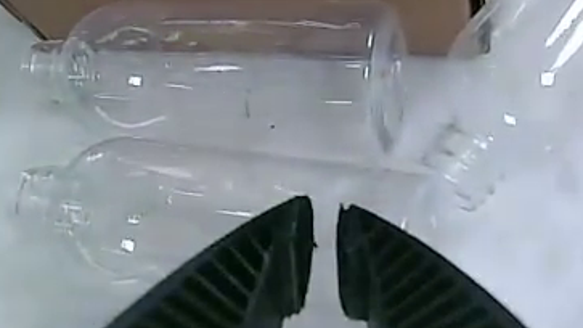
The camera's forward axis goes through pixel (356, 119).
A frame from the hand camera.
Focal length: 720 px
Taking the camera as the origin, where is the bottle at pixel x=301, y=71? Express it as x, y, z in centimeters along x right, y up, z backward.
(-1.6, 1.5, -22.3)
